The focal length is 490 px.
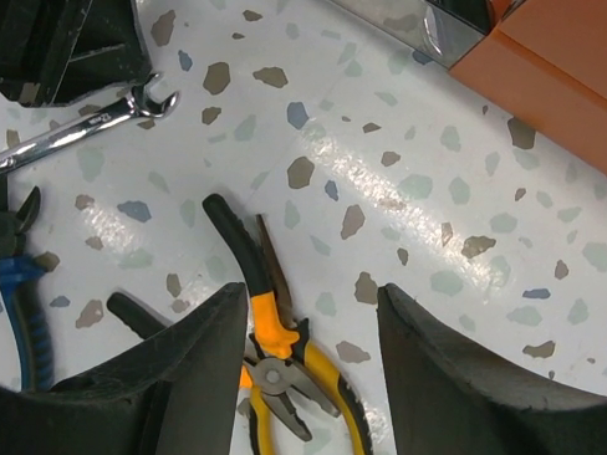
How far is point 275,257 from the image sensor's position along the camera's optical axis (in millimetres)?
279

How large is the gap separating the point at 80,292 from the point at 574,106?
27.8cm

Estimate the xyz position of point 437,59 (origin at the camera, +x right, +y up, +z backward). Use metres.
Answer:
(0.074, 0.093, -0.269)

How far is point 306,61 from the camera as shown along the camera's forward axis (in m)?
0.278

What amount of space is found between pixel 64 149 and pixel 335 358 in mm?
198

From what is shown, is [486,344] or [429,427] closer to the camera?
[429,427]

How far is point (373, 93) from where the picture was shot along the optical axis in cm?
27.9

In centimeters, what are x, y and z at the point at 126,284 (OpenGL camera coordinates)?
(-10.3, -3.3, -28.5)

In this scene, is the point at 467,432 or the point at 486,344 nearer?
the point at 467,432

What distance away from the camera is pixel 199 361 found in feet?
0.295

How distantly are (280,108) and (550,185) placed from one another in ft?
0.534

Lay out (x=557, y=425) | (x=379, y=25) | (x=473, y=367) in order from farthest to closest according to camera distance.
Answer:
(x=379, y=25)
(x=473, y=367)
(x=557, y=425)

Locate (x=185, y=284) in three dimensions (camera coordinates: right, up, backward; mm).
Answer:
(-68, -33, -285)

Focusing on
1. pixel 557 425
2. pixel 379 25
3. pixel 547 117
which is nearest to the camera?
pixel 557 425

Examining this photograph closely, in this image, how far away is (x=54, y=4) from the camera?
177 millimetres

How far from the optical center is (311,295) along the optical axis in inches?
11.22

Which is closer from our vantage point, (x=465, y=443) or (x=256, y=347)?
(x=465, y=443)

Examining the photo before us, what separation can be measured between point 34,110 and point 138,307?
0.127 m

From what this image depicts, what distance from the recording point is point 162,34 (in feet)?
0.912

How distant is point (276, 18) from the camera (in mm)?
277

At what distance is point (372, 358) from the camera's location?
0.287 metres

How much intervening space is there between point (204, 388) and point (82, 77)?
0.609 ft

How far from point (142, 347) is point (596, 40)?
0.572 feet
